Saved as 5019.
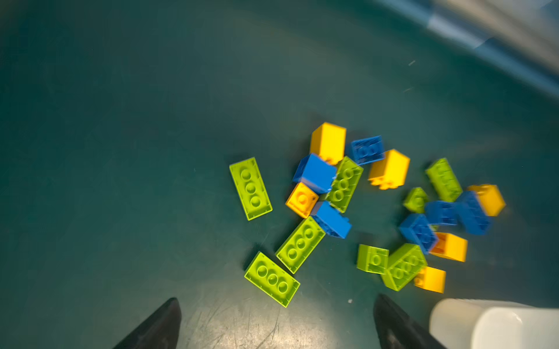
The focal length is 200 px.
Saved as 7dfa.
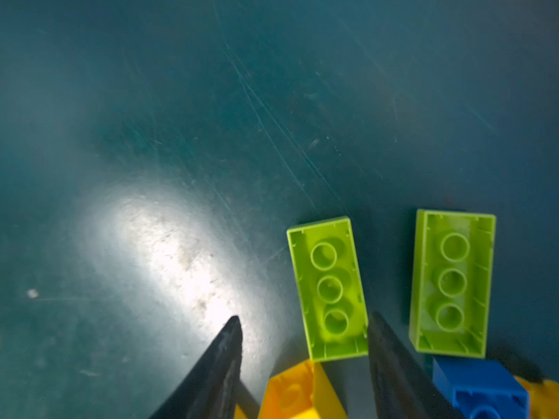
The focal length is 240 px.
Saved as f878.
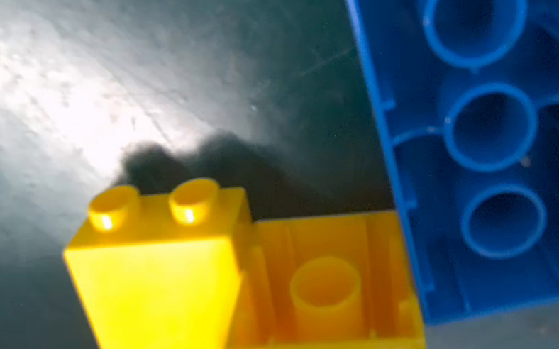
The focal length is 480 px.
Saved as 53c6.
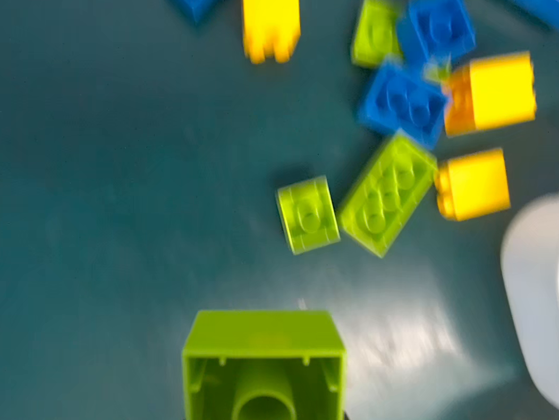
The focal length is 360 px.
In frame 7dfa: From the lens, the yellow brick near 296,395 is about 12 centimeters away.
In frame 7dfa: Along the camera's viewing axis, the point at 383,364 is 8 centimeters out.
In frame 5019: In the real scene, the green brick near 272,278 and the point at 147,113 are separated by 23 centimeters, point to point.
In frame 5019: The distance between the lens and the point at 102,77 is 21 centimeters.
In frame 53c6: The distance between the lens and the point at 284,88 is 24 centimeters.
